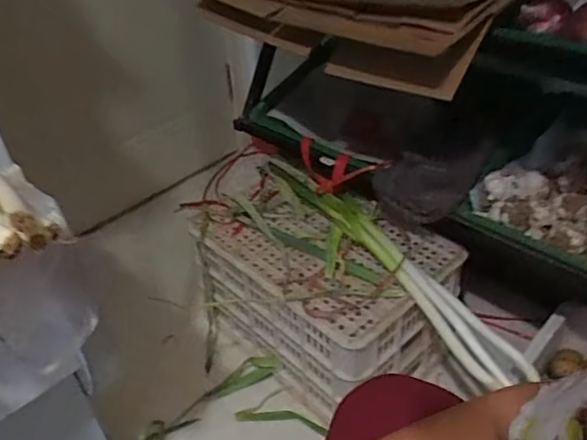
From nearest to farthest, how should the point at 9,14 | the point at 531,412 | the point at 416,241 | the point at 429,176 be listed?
the point at 531,412, the point at 429,176, the point at 416,241, the point at 9,14

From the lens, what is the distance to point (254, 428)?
1.02m

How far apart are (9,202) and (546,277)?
762 millimetres

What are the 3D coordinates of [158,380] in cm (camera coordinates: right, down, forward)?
(-26.8, 31.9, 109.0)

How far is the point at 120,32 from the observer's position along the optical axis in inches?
48.13

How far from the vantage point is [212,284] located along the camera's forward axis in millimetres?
1090

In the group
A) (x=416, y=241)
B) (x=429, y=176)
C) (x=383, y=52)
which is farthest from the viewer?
(x=416, y=241)

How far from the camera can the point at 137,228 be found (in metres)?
1.37

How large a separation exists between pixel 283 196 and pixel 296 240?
3.87 inches

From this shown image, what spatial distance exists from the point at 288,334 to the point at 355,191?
10.81 inches

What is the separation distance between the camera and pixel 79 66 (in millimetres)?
1407

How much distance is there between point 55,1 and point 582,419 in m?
1.30

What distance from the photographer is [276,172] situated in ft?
3.40

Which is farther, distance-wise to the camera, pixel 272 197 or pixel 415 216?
pixel 272 197

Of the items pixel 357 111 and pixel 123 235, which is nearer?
pixel 357 111

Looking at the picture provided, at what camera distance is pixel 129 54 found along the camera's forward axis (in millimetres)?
1289

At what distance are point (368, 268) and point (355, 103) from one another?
0.886ft

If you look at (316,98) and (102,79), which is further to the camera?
(102,79)

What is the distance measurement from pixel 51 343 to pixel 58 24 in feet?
3.22

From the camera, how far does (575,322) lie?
0.88 m

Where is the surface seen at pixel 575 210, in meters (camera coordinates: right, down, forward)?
(0.418, -0.014, 0.815)

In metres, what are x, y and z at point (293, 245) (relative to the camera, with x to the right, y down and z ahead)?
(0.001, 0.045, 0.956)

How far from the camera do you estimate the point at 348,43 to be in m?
0.64
